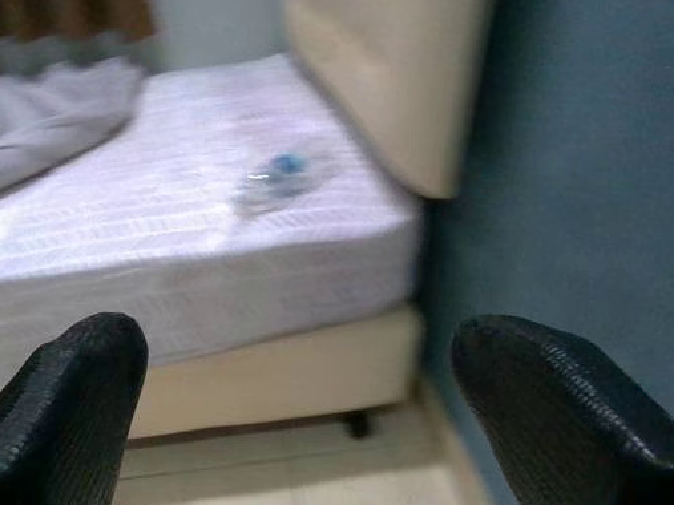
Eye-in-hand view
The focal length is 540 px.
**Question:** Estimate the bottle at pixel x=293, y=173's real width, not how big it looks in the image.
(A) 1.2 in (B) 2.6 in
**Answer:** B

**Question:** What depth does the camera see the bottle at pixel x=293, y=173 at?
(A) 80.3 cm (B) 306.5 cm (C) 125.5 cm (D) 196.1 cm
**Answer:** A

